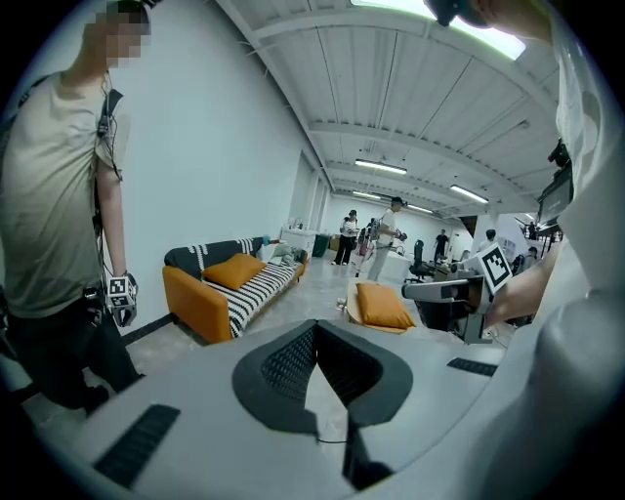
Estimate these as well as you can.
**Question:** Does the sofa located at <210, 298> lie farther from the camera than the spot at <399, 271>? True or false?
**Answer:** false

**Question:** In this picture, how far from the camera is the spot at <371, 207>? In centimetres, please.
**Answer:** 442 cm

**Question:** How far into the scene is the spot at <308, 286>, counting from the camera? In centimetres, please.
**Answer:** 224 cm

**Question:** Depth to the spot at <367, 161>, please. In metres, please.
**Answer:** 2.79 m

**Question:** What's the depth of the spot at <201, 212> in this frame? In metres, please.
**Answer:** 1.09 m

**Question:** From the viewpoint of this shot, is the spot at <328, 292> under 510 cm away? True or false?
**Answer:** true

